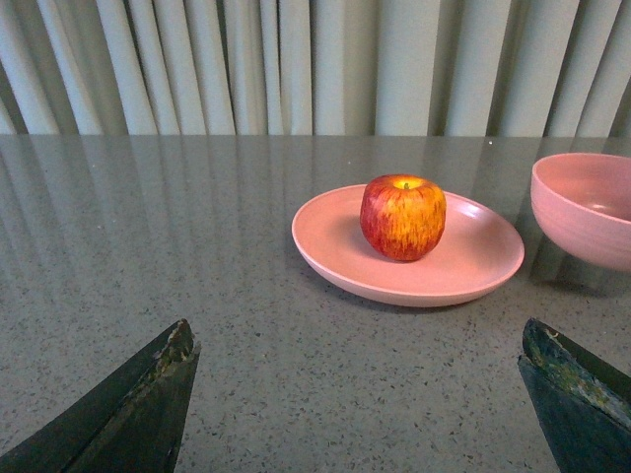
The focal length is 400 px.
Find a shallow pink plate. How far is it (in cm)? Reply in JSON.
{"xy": [478, 253], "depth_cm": 34.0}
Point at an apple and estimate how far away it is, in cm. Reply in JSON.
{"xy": [404, 206], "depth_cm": 30.1}
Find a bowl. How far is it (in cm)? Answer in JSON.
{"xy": [579, 189], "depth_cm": 37.1}
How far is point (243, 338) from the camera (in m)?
0.26
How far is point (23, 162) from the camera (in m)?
0.59
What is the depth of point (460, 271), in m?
0.32
